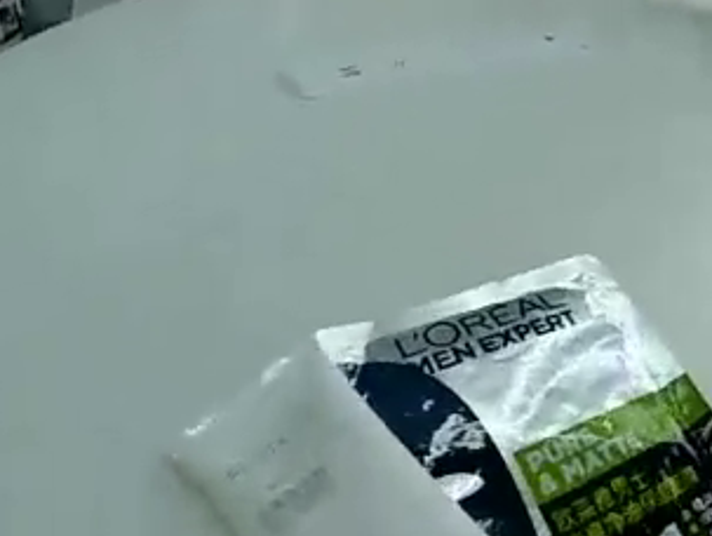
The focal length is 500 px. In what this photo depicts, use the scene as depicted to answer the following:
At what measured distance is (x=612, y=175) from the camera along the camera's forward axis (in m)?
0.239

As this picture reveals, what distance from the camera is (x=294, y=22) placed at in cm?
43.8

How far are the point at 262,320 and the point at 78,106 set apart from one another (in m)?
0.306

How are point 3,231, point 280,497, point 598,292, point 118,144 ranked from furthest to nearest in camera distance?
point 118,144 → point 3,231 → point 598,292 → point 280,497

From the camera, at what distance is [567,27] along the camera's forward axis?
438 mm

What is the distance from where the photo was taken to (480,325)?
0.169 m

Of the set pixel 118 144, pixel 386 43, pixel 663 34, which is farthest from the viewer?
pixel 663 34

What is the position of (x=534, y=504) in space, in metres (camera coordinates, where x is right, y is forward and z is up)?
(0.050, 0.122, -0.066)

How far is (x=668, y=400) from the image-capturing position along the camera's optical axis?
5.52 inches

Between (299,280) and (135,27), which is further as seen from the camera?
(135,27)

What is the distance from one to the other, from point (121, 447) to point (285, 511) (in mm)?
66

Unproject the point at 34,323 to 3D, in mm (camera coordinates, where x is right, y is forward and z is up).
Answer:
(-146, 188, -19)

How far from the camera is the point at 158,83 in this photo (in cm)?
35.8

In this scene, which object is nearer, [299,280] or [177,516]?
[177,516]

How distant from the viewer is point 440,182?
235 millimetres

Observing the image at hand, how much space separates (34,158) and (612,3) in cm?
70.2

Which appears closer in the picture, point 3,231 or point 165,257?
point 165,257

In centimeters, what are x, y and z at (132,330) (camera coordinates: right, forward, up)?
(-8.9, 18.1, -2.2)

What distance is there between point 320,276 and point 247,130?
0.133 metres

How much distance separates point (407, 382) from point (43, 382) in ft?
0.469

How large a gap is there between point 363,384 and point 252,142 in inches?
6.75

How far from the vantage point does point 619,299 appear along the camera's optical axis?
0.576 feet

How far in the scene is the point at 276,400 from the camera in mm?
154
